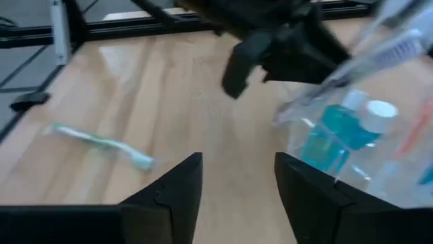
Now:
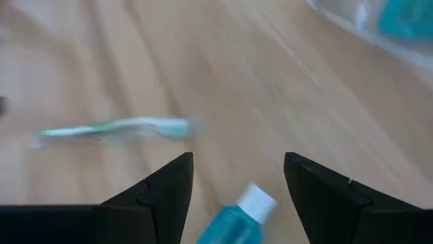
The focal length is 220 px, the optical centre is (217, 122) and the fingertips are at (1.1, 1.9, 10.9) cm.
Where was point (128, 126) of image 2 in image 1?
[114, 146]
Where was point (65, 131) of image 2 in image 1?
[72, 131]
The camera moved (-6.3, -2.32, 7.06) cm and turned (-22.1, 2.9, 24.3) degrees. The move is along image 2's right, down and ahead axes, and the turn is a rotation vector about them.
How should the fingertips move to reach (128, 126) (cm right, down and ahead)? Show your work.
In image 1: (114, 146)
Lens distortion: small
Corrected for the turn = (114, 146) rotated by (22.1, -2.9, -24.3) degrees = (102, 106)
Parallax in x = 102 - 128 = -26 px
Pixels from centre = 102 - 217 = -115 px
Depth = (focal length * move right - pixels from centre * move ahead) / parallax = (220 * (-6.3) - (-115) * 7.06) / (-26) = (-1386 - (-811.9)) / (-26) = -574.1 / (-26) = 22.1 cm
Right of the camera = (x - centre x) * depth / focal length = (128 - 217) * 22.1 / 220 = -8.9 cm
Down from the camera = (y - centre y) * depth / focal length = (126 - 122) * 22.1 / 220 = 0.4 cm
Offset = (right, down, depth) - fingertips = (-8.9, 0.4, 22.1) - (1.1, 1.9, 10.9) = (-10.0, -1.5, 11.2) cm
Between the fingers? no
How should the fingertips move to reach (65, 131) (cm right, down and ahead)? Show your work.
In image 1: (72, 131)
Lens distortion: small, but the shift is too small to rely on once the turn is undone
Estimated depth ~ 23.0 cm
Right of the camera ~ -16.1 cm
Down from the camera ~ 0.9 cm
Offset = (right, down, depth) - fingertips = (-16.1, 0.9, 23.0) - (1.1, 1.9, 10.9) = (-17.2, -1.0, 12.1) cm
Between the fingers? no
